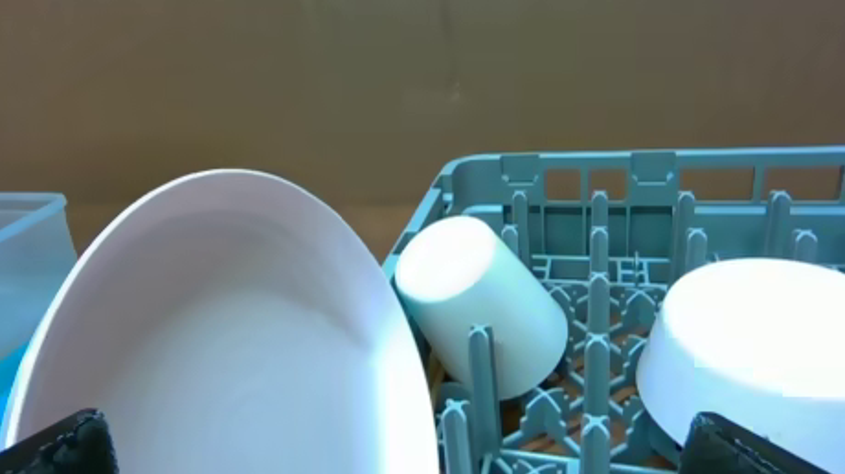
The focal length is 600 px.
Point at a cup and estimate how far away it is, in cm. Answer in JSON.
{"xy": [484, 305], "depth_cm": 29.1}
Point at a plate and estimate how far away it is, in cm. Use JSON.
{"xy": [226, 384], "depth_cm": 20.4}
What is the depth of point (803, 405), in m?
0.221
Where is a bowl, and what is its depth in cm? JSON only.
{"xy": [785, 355], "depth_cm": 23.6}
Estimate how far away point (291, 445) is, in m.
0.224
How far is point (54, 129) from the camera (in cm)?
78.1
